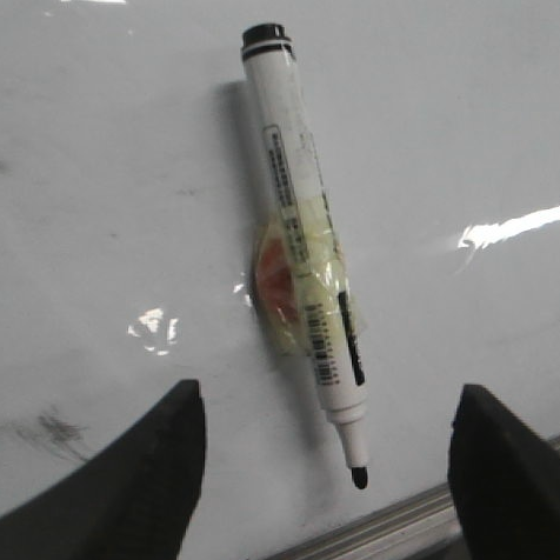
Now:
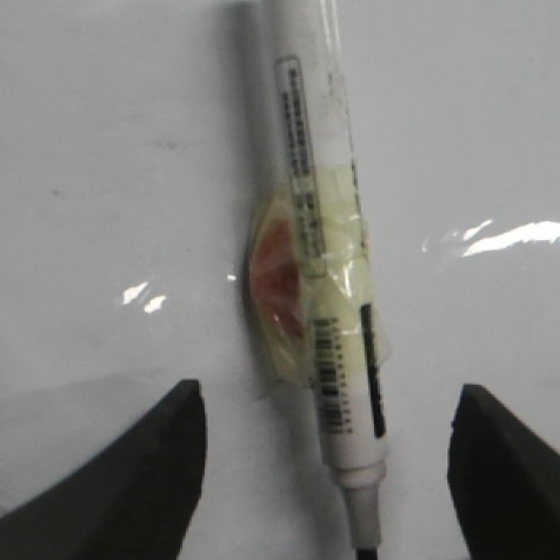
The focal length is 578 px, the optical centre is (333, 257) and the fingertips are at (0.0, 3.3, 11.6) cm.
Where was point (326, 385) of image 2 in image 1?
[317, 351]
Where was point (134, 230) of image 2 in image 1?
[170, 256]
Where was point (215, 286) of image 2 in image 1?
[232, 291]
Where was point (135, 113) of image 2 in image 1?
[164, 172]
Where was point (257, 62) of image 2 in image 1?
[248, 127]
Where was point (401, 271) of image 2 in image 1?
[373, 268]
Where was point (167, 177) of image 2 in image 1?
[190, 215]
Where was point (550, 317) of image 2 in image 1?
[493, 292]
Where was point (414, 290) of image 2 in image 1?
[384, 281]
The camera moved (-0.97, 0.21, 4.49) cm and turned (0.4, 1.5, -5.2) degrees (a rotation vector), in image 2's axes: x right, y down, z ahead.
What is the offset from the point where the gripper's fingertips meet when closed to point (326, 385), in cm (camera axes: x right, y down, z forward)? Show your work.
Match in image 1: (317, 351)
Lens distortion: small
Without the rotation = (317, 351) rotated by (-0.4, -1.5, 5.2) degrees = (293, 353)
Shift in x = 293 − 326 = -33 px
Pixels from centre = 293 − 333 = -40 px
Depth = (focal length × move right − pixels from centre × move ahead) / shift = (578 × (-0.97) − (-40) × 4.49) / (-33) = (-560.66 − (-179.6)) / (-33) = -381.06 / (-33) = 11.5 cm
Right of the camera = (x − centre x) × depth / focal length = (326 − 333) × 11.5 / 578 = -0.1 cm
Down from the camera = (y − centre y) × depth / focal length = (385 − 257) × 11.5 / 578 = 2.5 cm
From the fingertips = (right, down, depth) − fingertips = (-0.1, 2.5, 11.5) − (0.0, 3.3, 11.6) = (-0.1, -0.8, -0.1) cm
Is that point where the fingertips would close? yes
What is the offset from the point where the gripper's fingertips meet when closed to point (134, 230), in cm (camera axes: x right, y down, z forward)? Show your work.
Match in image 1: (170, 256)
Lens distortion: small
Without the rotation = (170, 256) rotated by (-0.4, -1.5, 5.2) degrees = (154, 244)
Shift in x = 154 − 134 = 20 px
Pixels from centre = 154 − 333 = -179 px
Depth = (focal length × move right − pixels from centre × move ahead) / shift = (578 × (-0.97) − (-179) × 4.49) / 20 = (-560.66 − (-803.71)) / 20 = 243.05 / 20 = 12.2 cm
Right of the camera = (x − centre x) × depth / focal length = (134 − 333) × 12.2 / 578 = -4.2 cm
Down from the camera = (y − centre y) × depth / focal length = (230 − 257) × 12.2 / 578 = -0.6 cm
From the fingertips = (right, down, depth) − fingertips = (-4.2, -0.6, 12.2) − (0.0, 3.3, 11.6) = (-4.2, -3.9, 0.6) cm
Is that point where the fingertips would close? no
